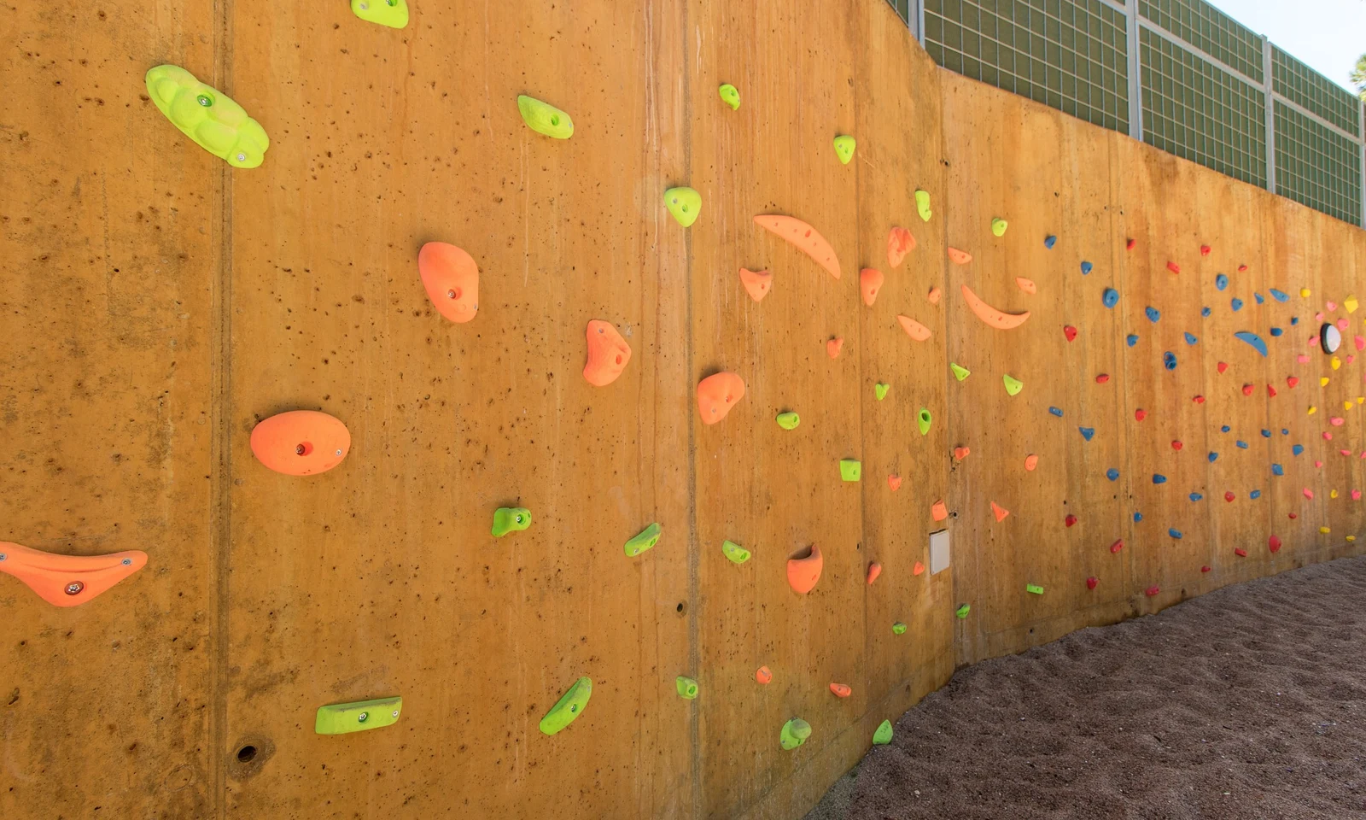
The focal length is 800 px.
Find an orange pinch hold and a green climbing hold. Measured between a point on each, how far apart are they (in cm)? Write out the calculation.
Orange pinch hold: pixel (300, 442), depth ~ 137.9 cm
Green climbing hold: pixel (208, 116), depth ~ 130.4 cm
Difference in the image plane ~ 54.3 cm
Depth difference = 137.9 - 130.4 = 7.5 cm
Total distance = sqrt(difference in the image plane**2 + depth difference**2) = sqrt(54.3**2 + 7.5**2) = 54.8 cm
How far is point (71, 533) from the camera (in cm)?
120.1
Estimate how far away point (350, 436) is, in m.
1.450
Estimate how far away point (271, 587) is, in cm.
136.7
